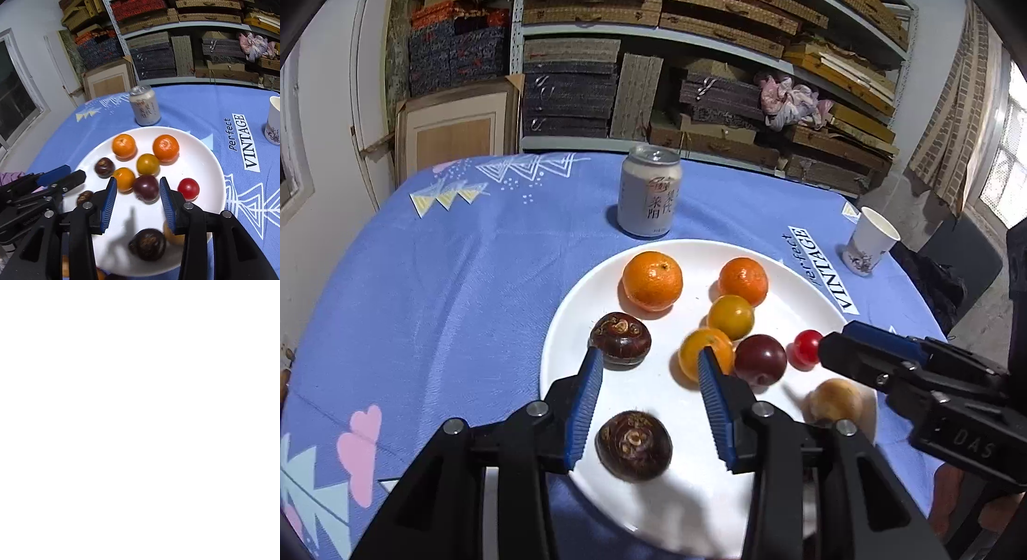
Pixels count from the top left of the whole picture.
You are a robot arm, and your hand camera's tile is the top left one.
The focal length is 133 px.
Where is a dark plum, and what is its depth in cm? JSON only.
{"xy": [146, 187], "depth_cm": 17.1}
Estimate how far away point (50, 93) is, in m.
1.083
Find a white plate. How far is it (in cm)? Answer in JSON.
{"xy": [206, 163], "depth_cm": 18.4}
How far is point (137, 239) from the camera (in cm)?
13.0
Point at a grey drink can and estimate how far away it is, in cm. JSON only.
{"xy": [145, 106], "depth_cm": 29.2}
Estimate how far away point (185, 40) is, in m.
0.807
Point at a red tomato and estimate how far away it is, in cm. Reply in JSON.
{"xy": [188, 188], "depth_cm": 16.1}
